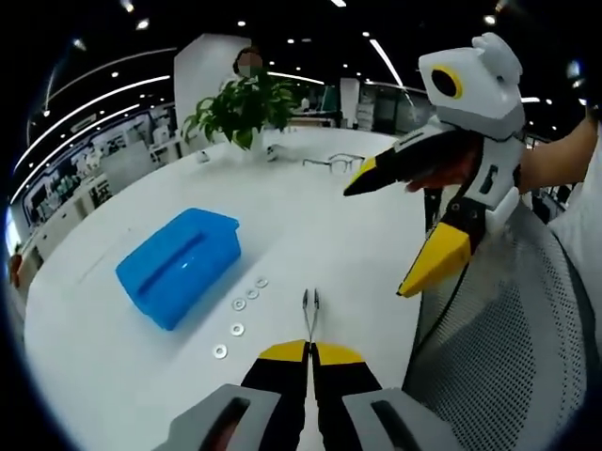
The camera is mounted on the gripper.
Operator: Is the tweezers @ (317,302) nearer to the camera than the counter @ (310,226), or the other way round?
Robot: The tweezers is nearer the lens.
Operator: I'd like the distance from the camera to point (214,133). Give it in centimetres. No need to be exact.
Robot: The camera is 54 cm from point (214,133).
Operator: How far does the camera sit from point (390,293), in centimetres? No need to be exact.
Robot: 22 cm.
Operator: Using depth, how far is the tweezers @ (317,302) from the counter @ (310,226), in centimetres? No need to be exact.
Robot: Around 15 cm.
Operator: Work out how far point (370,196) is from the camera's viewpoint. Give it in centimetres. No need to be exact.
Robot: It's 42 cm away.
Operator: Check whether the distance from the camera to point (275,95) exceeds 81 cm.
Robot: No
